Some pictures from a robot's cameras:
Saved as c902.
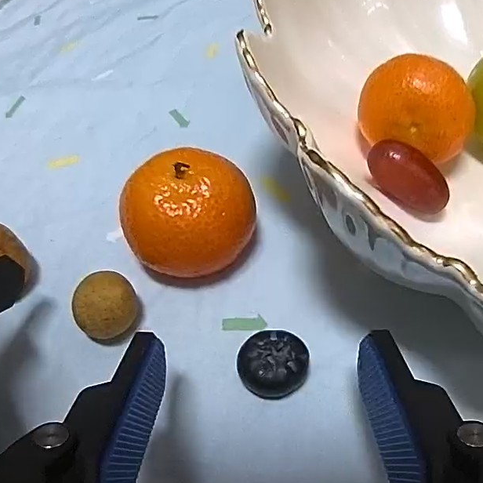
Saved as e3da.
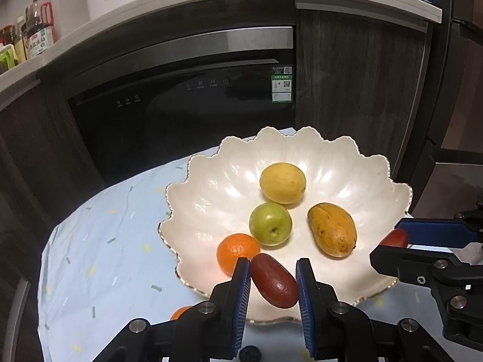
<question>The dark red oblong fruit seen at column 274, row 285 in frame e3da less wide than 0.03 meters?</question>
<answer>Yes.</answer>
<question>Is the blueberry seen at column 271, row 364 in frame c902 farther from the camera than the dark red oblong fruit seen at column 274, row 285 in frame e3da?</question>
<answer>Yes.</answer>
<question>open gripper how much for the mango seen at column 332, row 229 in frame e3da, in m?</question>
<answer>~0.049 meters.</answer>
